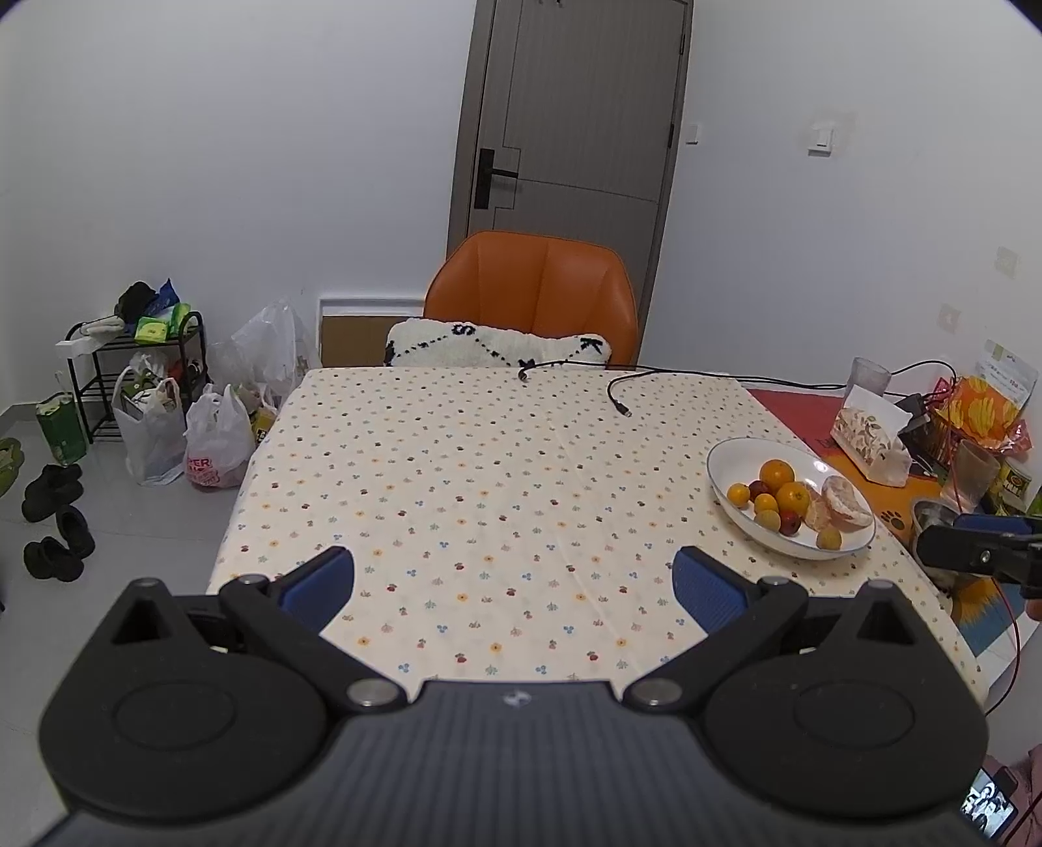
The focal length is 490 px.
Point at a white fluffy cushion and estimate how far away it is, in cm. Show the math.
Location: (421, 342)
Edges: (387, 342), (609, 344)
Size in the image = √((609 - 387)² + (344 - 342)²) = 222 px
True size ≈ 47.1 cm
Distance = focal length · true size / size in the image = 490 · 47.1 / 222 = 104.0 cm
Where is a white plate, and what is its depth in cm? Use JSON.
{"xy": [736, 460], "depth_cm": 51.3}
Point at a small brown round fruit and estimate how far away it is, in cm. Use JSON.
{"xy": [740, 492], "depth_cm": 45.6}
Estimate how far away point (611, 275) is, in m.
1.026
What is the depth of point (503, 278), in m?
1.072
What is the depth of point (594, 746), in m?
0.048
